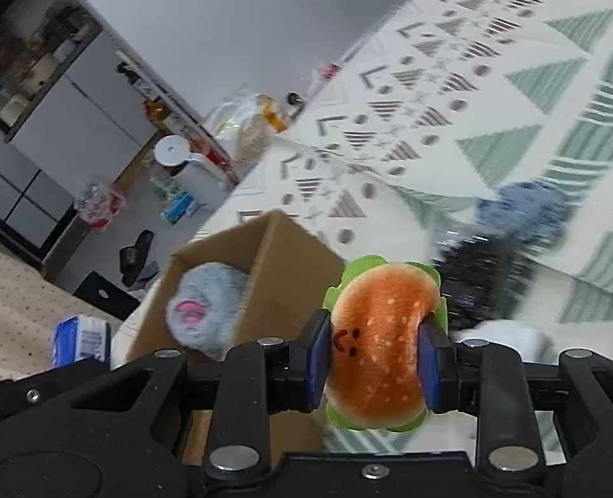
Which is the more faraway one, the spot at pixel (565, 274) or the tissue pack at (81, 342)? The spot at pixel (565, 274)
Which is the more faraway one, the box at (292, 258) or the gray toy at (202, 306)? The gray toy
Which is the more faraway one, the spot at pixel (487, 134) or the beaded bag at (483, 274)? The spot at pixel (487, 134)
